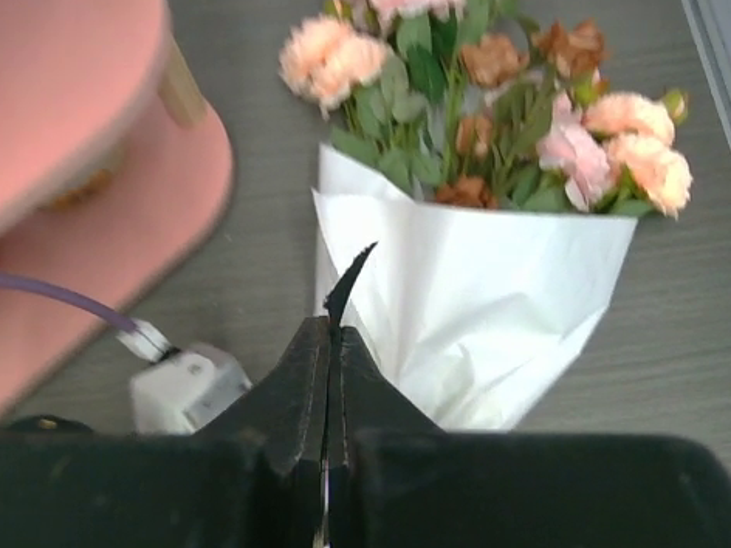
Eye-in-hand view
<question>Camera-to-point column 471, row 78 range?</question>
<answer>~472 mm</answer>
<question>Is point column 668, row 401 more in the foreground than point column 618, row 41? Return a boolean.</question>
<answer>true</answer>
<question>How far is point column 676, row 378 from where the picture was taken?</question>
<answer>~456 mm</answer>
